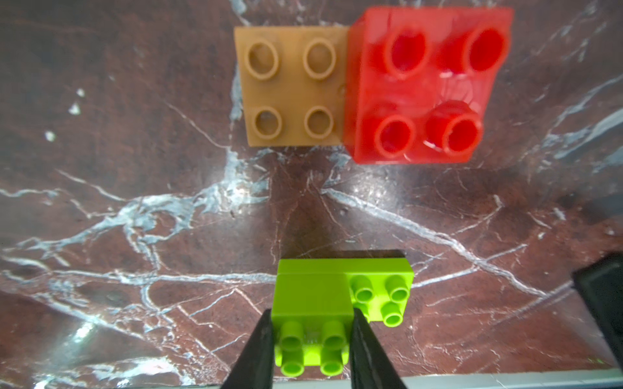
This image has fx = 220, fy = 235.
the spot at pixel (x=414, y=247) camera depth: 0.108m
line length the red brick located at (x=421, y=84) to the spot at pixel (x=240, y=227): 0.085m
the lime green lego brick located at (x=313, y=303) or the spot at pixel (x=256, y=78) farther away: The lime green lego brick located at (x=313, y=303)
